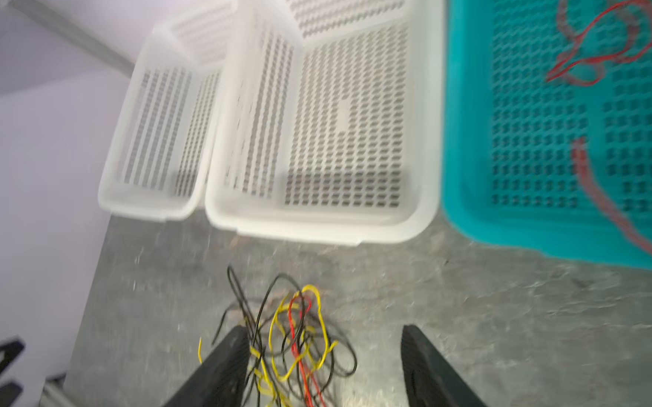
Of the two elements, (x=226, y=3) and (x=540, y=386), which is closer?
(x=540, y=386)

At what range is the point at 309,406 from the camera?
30.7cm

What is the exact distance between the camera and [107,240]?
1.919 feet

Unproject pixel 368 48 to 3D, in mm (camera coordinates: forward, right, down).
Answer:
(367, 64, -217)

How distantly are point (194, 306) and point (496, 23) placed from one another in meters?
0.58

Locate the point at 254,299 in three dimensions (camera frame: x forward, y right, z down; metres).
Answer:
(0.374, -0.106, 0.134)

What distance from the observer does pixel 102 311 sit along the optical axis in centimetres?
53.7

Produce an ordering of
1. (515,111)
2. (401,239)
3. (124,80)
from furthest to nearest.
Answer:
(124,80) → (515,111) → (401,239)

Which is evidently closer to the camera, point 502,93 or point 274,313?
point 502,93

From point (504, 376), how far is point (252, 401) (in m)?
0.30

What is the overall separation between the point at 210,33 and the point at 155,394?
603mm

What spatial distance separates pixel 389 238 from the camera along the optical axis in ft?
0.67

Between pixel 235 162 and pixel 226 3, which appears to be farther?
pixel 226 3

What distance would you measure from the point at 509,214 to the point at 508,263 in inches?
1.82

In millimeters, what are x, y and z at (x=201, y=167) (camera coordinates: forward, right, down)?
(323, -162, -44)

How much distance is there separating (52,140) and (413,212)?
77.3 centimetres

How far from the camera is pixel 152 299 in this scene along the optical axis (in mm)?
473

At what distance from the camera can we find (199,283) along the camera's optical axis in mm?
429

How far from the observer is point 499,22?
0.983ft

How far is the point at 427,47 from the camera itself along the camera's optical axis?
22.8 cm

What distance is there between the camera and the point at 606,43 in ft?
0.82

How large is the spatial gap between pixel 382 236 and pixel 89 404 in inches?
26.59

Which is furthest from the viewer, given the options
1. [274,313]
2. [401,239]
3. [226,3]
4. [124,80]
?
[124,80]
